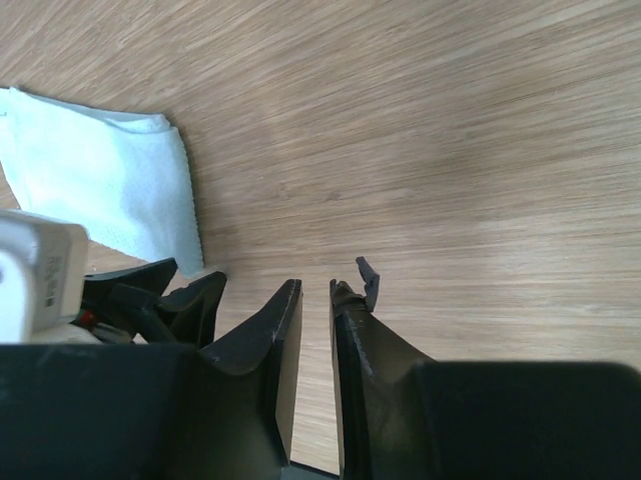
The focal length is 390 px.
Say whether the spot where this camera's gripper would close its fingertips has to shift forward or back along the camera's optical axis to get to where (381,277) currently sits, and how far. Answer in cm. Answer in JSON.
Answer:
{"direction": "forward", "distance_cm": 8.1}

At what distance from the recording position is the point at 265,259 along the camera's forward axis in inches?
10.84

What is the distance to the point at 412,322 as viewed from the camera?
232mm

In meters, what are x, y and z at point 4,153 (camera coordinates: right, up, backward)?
(-0.315, 0.086, -0.385)

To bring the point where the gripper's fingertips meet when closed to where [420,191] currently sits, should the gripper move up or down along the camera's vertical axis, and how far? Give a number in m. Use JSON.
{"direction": "up", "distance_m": 0.042}

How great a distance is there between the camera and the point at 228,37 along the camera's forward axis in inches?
8.56

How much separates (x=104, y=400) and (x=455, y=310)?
8.08 inches

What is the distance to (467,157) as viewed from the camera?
178 mm

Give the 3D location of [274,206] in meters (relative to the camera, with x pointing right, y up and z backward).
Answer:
(-0.030, 0.021, -0.251)

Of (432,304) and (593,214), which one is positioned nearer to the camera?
(593,214)

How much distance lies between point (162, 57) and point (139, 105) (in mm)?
46

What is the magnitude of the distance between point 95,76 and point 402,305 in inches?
10.86

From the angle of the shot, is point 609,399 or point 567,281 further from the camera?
point 567,281

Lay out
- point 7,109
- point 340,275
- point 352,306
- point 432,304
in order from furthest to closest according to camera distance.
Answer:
point 7,109, point 340,275, point 432,304, point 352,306

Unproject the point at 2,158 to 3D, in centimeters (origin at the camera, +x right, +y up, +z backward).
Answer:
(-32.3, 8.2, -39.2)

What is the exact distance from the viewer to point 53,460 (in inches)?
1.14

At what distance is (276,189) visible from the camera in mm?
244

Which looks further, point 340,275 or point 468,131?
point 340,275

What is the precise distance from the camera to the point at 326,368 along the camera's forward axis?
28.9cm

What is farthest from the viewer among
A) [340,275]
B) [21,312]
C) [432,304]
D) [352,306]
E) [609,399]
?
[340,275]

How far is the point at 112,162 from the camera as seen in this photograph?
11.96 inches

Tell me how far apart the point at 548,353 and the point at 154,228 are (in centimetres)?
27.7

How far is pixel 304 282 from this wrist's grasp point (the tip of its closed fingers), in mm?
116

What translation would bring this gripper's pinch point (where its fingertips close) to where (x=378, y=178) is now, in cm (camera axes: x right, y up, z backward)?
(3.2, 5.0, -5.7)

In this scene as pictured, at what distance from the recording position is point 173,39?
237 millimetres

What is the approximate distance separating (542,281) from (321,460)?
0.259 meters

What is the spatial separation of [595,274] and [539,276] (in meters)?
0.022
